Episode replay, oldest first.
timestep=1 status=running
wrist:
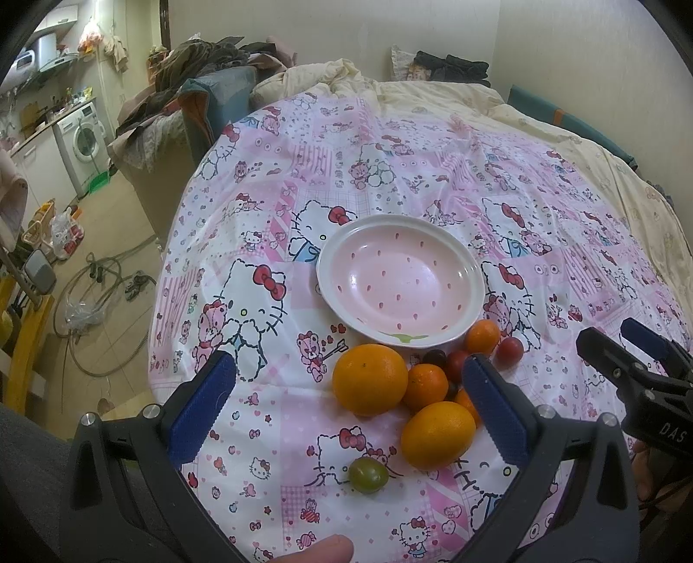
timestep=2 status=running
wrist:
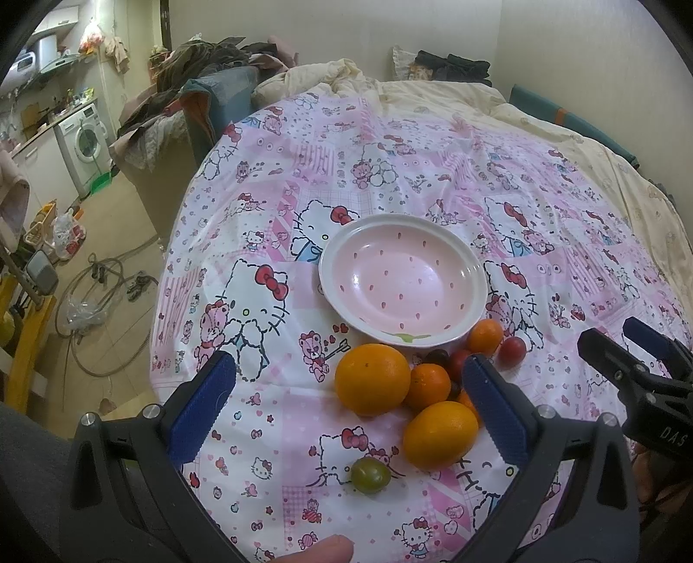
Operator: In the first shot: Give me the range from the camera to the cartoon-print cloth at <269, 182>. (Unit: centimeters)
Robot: 40.3 centimeters
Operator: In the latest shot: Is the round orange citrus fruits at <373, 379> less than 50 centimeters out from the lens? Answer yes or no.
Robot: Yes
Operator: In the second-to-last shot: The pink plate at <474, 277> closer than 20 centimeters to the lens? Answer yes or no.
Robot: No
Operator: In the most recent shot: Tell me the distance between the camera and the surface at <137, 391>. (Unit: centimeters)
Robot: 60.9 centimeters
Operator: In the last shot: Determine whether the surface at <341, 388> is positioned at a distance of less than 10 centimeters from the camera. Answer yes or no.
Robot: No
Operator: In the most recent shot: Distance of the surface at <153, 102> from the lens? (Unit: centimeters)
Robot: 52.2 centimeters
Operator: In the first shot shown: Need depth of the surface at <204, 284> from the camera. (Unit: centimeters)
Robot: 27.8 centimeters
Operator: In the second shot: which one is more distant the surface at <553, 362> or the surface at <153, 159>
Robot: The surface at <153, 159>
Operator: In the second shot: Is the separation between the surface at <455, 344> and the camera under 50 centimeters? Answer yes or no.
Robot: Yes
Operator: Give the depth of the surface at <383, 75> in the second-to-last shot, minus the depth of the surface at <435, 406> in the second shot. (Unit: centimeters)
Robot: 108.8 centimeters
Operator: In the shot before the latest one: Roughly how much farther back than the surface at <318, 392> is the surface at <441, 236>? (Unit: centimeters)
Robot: 13.1 centimeters
